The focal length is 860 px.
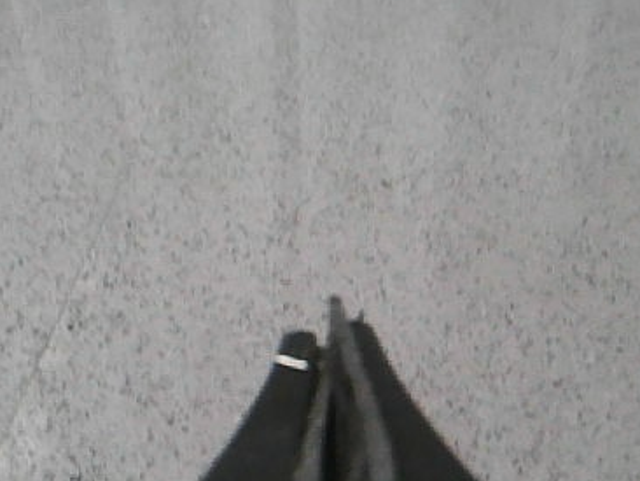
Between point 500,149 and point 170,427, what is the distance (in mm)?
212

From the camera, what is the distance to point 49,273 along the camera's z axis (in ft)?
1.16

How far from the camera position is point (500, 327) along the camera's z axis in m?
0.33

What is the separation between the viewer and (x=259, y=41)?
1.648 ft

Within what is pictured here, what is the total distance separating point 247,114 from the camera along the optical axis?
441 millimetres

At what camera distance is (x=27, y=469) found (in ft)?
0.94

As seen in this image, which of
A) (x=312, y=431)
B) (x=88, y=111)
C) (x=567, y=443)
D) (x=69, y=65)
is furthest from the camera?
(x=69, y=65)

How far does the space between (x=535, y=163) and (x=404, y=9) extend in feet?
0.57

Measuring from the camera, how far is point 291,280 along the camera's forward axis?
1.144 feet

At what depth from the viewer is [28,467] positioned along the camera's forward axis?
0.936 feet

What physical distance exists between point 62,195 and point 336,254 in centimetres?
13.1

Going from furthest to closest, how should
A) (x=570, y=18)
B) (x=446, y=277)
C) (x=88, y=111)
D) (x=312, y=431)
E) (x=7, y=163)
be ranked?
(x=570, y=18) → (x=88, y=111) → (x=7, y=163) → (x=446, y=277) → (x=312, y=431)

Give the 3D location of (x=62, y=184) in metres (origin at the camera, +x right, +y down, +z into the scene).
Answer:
(-0.119, -0.026, 0.397)

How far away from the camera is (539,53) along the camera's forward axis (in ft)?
1.60

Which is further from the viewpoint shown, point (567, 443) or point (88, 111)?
point (88, 111)

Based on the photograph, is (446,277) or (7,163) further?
(7,163)

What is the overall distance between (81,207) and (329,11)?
226mm

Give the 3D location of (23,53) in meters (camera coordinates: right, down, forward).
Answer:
(-0.172, -0.108, 0.493)

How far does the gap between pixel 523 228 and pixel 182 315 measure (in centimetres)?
14.9

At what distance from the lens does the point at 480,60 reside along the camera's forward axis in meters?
0.48

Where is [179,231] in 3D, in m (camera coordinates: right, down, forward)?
(-0.061, -0.004, 0.372)

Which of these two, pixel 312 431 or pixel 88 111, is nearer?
pixel 312 431

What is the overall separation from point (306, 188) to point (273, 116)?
6.4 cm
